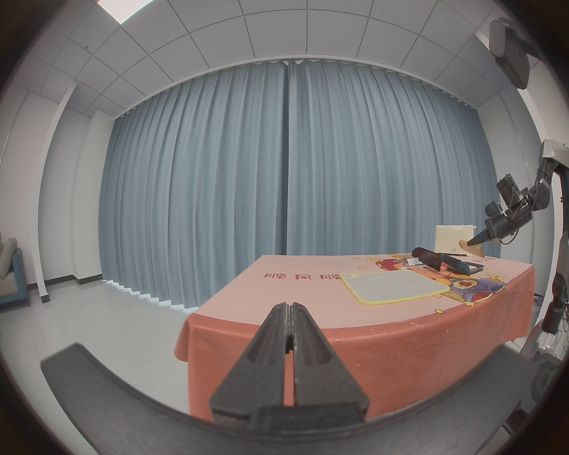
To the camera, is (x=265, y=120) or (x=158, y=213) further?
(x=158, y=213)

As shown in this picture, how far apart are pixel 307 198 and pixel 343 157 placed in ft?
1.620

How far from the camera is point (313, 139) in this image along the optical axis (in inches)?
47.93

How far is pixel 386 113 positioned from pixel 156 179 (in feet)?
8.400

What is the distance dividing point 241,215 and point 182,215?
0.642 metres

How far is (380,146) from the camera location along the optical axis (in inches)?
46.32

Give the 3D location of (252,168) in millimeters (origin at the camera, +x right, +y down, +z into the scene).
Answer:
(-273, -493, 1264)

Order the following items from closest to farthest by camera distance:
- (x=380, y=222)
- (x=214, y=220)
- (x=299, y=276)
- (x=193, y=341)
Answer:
(x=193, y=341)
(x=299, y=276)
(x=380, y=222)
(x=214, y=220)

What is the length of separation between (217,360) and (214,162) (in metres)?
1.502

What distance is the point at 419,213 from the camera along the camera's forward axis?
1.156 meters

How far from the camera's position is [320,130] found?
1.251m

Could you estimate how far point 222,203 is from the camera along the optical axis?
53.13 inches

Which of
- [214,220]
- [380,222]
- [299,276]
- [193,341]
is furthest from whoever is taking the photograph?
[214,220]

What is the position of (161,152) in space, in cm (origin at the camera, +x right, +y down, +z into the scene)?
(-141.9, -84.9, 138.4)

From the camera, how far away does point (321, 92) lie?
125.5cm

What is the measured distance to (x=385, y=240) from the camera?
1.183 m

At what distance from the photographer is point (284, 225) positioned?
1.268 metres

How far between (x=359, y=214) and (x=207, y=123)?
5.681 feet

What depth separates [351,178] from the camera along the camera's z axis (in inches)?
48.05

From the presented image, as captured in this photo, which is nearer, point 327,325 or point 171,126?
point 327,325

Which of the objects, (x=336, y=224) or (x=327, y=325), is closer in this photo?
(x=327, y=325)

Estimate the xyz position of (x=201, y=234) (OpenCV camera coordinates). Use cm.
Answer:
(-79.5, 8.1, 135.6)

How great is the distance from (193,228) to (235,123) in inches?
43.08
